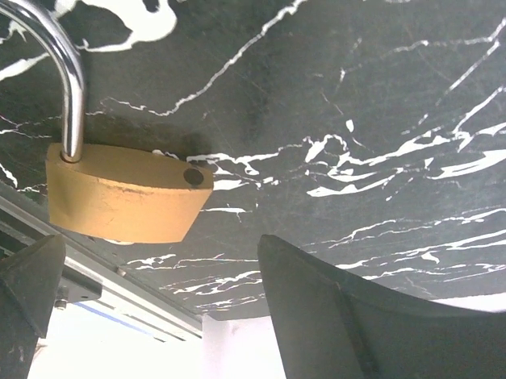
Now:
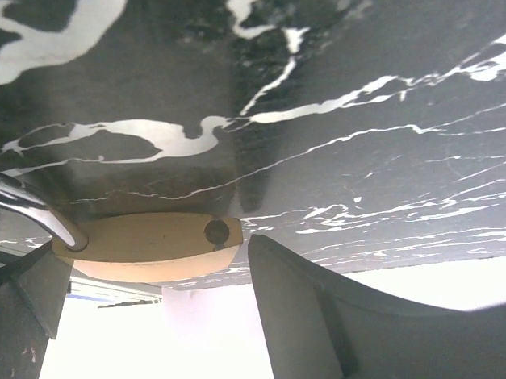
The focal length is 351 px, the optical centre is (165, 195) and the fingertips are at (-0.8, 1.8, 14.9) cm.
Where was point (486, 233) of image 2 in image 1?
out of view
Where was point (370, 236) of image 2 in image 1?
[398, 211]
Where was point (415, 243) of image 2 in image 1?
[466, 235]
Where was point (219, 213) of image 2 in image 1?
[213, 146]
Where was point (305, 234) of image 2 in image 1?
[319, 198]
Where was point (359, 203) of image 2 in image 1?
[355, 134]
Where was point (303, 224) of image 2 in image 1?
[308, 176]
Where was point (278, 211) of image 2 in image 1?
[272, 145]
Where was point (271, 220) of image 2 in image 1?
[271, 164]
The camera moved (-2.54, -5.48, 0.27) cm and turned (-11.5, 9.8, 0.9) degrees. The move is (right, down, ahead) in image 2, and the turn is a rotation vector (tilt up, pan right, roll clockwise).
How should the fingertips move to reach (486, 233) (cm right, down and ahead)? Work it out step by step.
Same point in image 1: out of view, so can't triangulate
Depth ≈ 21.0 cm
Right of the camera ≈ 19.5 cm
Down from the camera ≈ 2.3 cm
From the fingertips = (right, down, depth) - fingertips = (19.5, 2.3, 21.0) - (-0.8, 1.8, 14.9) = (20.3, 0.5, 6.1) cm
Is that point where the fingertips would close? no
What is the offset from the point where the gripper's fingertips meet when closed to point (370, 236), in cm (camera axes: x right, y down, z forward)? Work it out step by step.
Same point in image 1: (398, 211)
Lens distortion: small
With the camera's turn undone = (398, 211) rotated by (11.5, -9.8, -0.9) degrees = (321, 139)
Parallax in y = 139 - 236 = -97 px
Pixels from centre = 139 - 195 = -56 px
Depth = (focal length × move down - pixels from centre × move ahead) / parallax = (351 × (-5.48) - (-56) × 0.27) / (-97) = (-1923.48 - (-15.12)) / (-97) = -1908.36 / (-97) = 19.7 cm
Right of the camera = (x - centre x) × depth / focal length = (370 - 165) × 19.7 / 351 = 11.5 cm
Down from the camera = (y - centre y) × depth / focal length = (236 - 195) × 19.7 / 351 = 2.3 cm
From the fingertips = (right, down, depth) - fingertips = (11.5, 2.3, 19.7) - (-0.8, 1.8, 14.9) = (12.3, 0.5, 4.8) cm
Is that point where the fingertips would close? no
